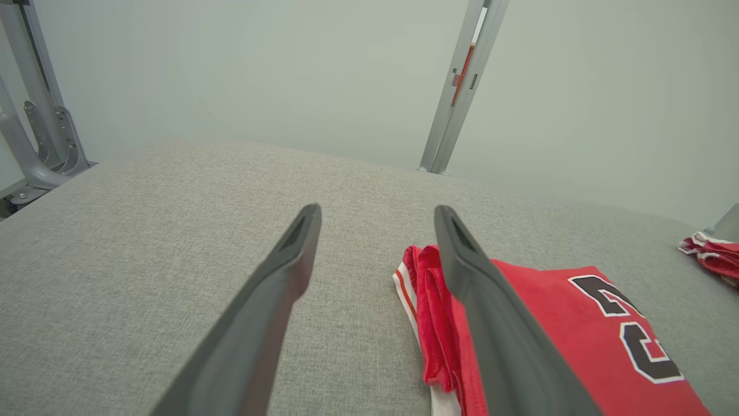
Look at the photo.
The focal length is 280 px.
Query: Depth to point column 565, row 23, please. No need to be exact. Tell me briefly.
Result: Along the camera's viewing axis, point column 565, row 23 is 59cm out.
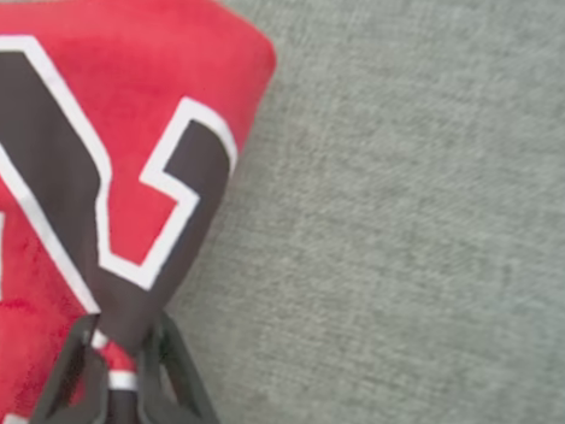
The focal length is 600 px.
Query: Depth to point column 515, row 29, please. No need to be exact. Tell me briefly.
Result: Along the camera's viewing axis, point column 515, row 29 is 13cm out.
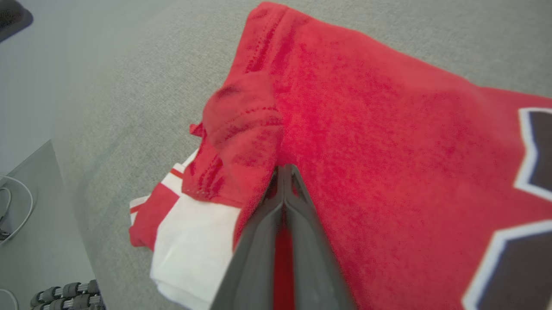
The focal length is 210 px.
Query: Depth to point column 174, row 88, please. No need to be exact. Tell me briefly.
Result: Along the camera's viewing axis, point column 174, row 88 is 22cm out.
